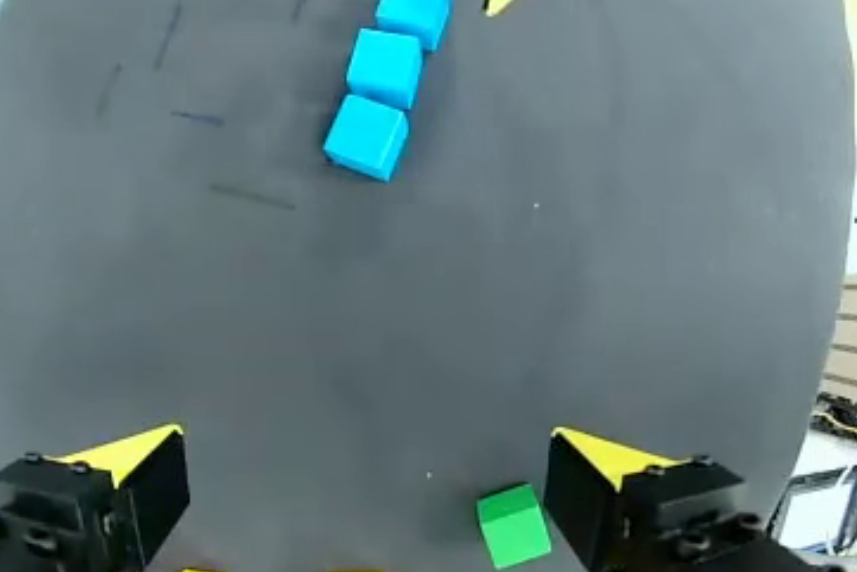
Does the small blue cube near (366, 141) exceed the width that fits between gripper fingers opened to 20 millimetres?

Yes.

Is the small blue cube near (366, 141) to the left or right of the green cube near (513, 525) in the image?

Left.

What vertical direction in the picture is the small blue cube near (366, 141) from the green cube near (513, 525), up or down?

Up.

